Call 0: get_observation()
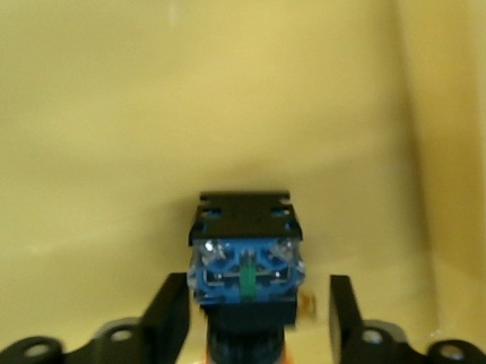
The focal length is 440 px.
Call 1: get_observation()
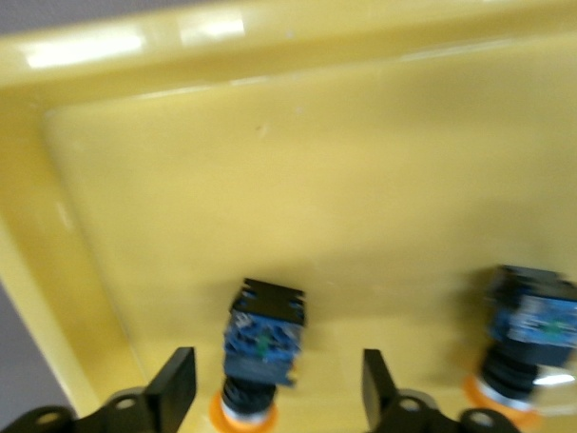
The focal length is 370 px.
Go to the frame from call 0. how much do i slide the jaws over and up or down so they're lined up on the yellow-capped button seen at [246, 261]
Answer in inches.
I'd say 0.1 inches left and 0.9 inches up.
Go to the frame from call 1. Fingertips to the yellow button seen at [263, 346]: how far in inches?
Looks like 0.6 inches.
